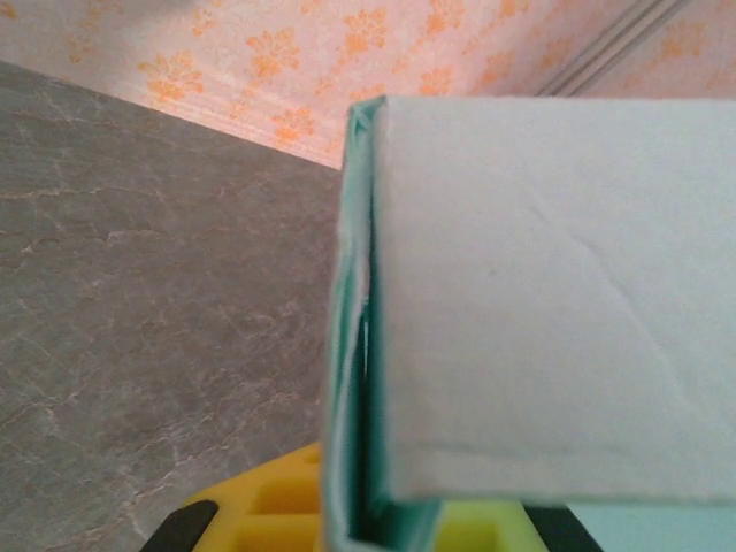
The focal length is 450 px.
How far does the paper box @ (541, 288) lie from the point of view of this shot (inches)?

2.7 inches

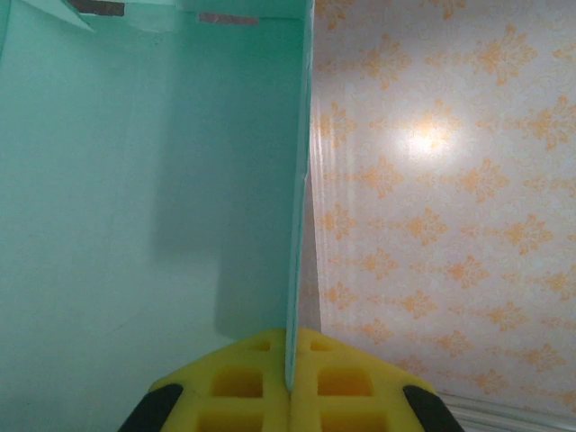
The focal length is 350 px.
How far does point (318, 103) lie from the point of view of this shot (inches)?

17.7 inches

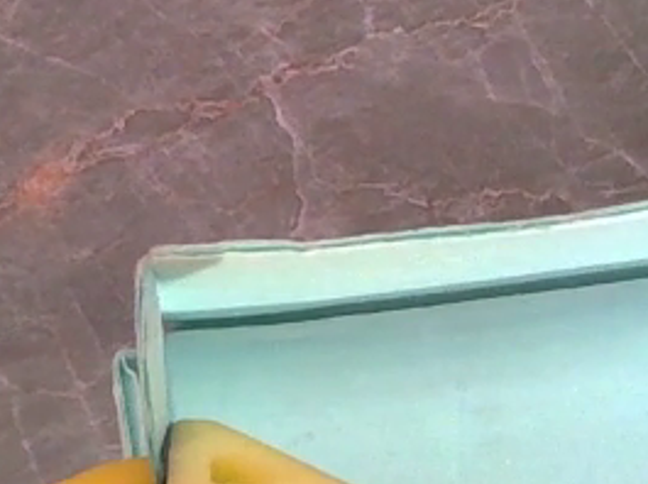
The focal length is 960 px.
How far does point (363, 143) lie from the point of view of this shot (inches)?

9.5 inches

